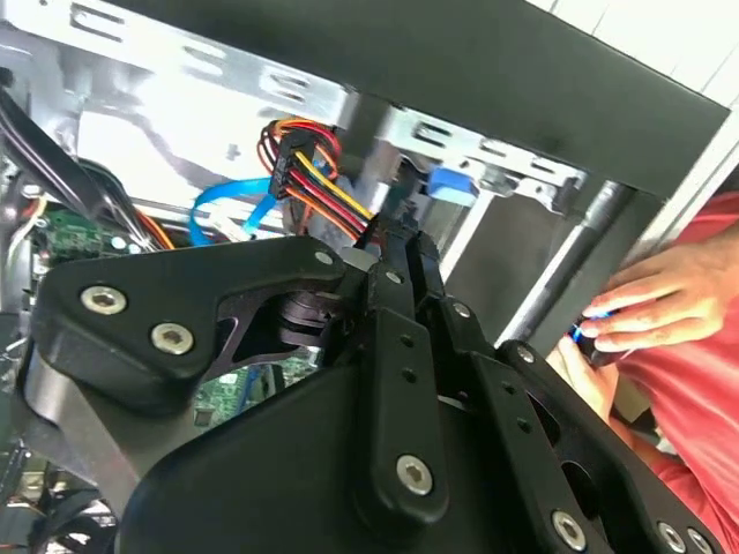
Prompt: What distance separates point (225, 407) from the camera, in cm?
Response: 41.3

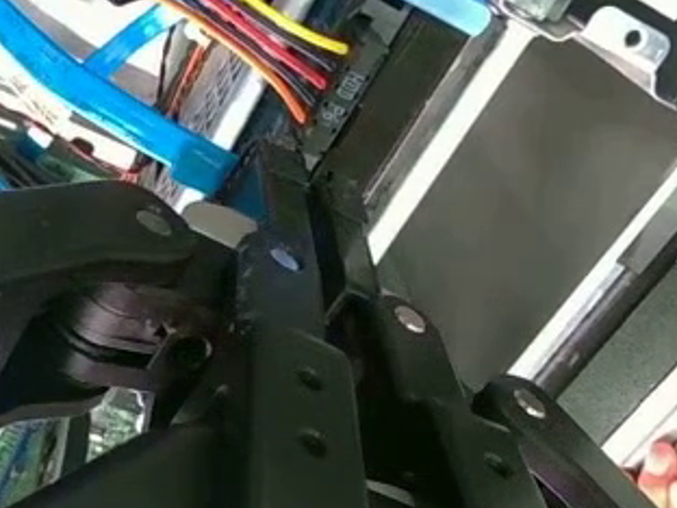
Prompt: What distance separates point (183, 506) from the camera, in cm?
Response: 7.6

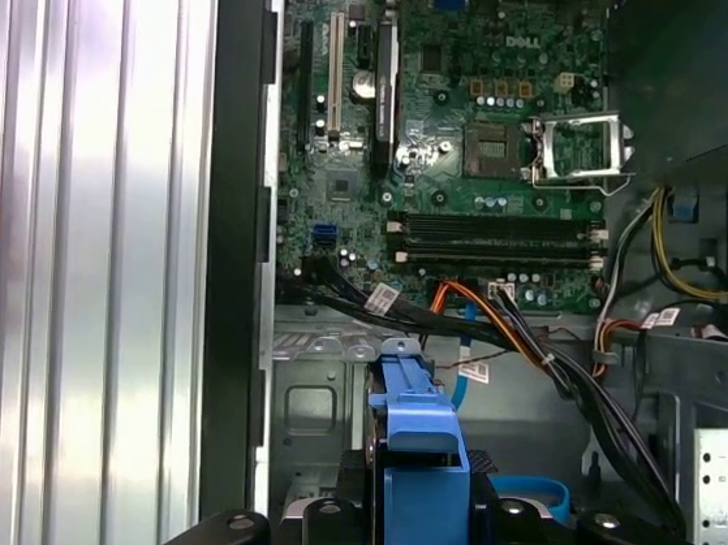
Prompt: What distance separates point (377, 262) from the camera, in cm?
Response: 37.0

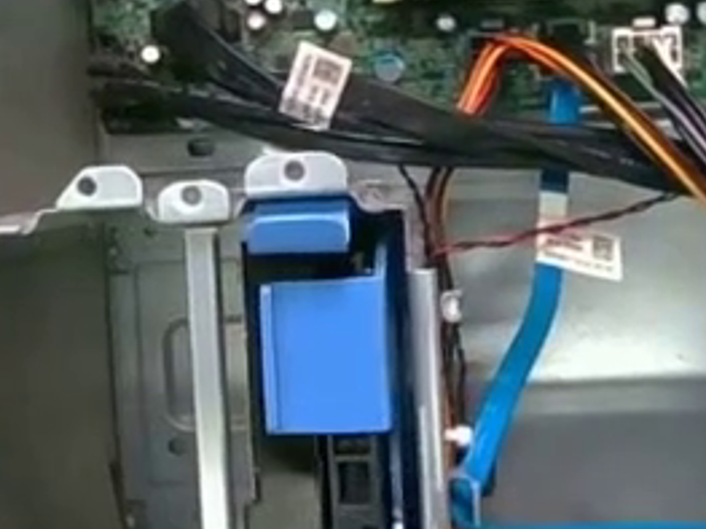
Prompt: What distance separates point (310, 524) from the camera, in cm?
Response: 19.1

